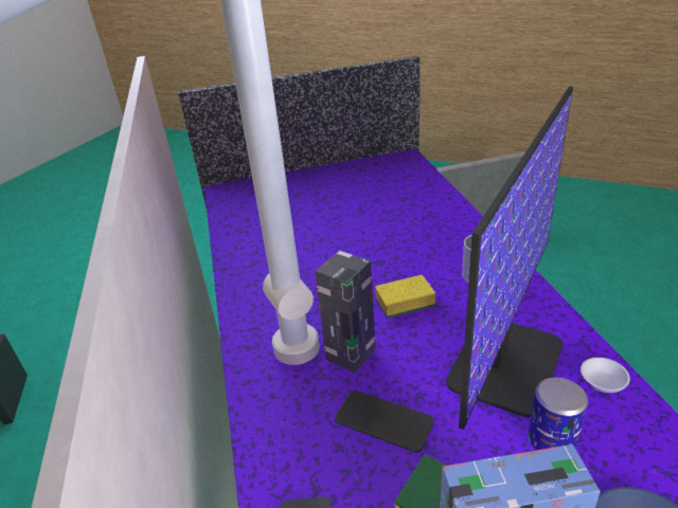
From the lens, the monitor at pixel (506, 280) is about 81.0 cm away.
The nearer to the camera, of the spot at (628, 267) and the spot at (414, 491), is the spot at (414, 491).
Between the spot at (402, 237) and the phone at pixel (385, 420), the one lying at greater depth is the spot at (402, 237).
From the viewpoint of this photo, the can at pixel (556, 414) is 79.9 cm away.
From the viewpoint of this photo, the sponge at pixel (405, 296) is 115.9 cm away.
